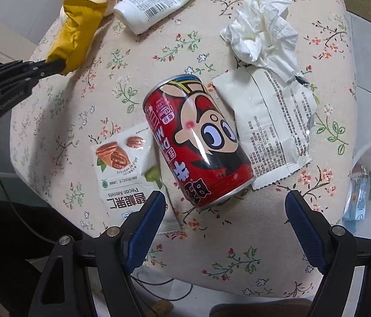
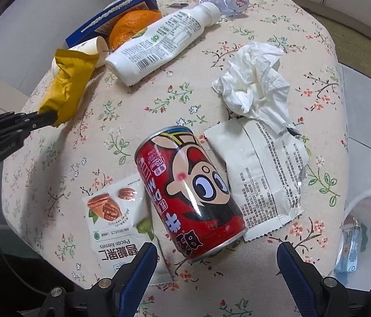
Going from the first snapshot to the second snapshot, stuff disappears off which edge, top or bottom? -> Bottom
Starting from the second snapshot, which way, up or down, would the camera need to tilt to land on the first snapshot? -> Down
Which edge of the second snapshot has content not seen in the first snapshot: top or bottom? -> Top
